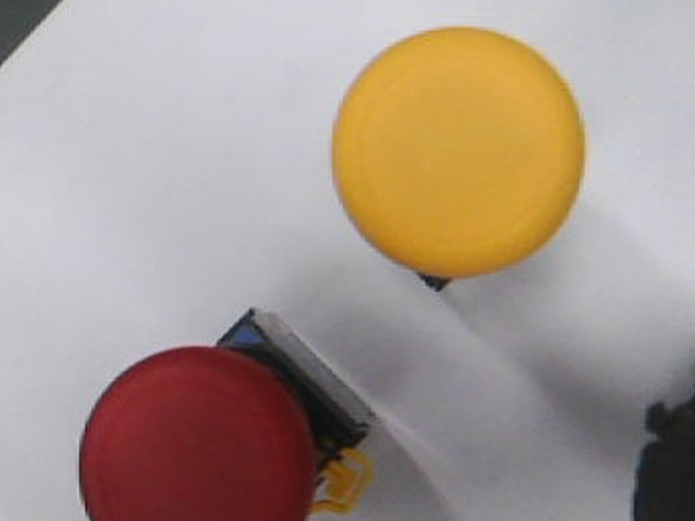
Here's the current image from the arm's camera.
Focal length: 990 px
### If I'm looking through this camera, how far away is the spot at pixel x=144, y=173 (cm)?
23.3

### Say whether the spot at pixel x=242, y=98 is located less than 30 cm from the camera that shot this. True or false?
True.

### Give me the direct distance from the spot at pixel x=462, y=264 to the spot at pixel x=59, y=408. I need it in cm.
12.6

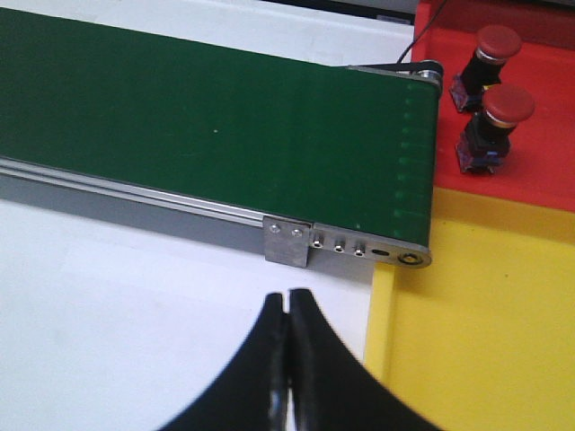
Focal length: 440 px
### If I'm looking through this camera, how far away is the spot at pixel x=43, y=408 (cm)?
29.9

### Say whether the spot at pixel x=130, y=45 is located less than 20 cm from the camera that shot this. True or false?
False.

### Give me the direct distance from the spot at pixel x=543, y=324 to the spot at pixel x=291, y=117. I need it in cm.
24.2

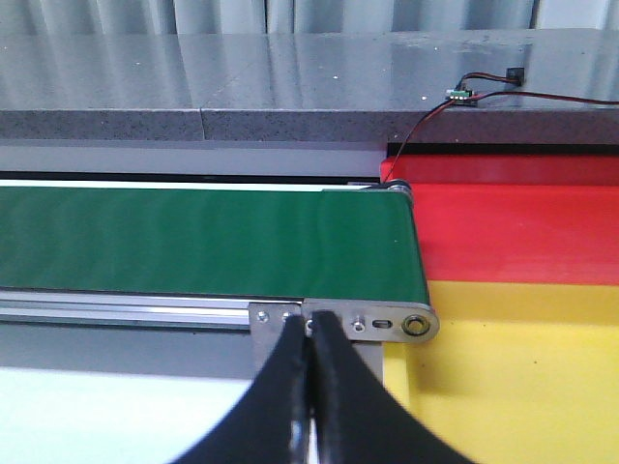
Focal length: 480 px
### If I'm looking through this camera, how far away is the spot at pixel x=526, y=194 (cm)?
54.3

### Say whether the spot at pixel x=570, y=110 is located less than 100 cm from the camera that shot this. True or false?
True.

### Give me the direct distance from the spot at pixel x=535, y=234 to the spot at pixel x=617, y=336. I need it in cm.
14.3

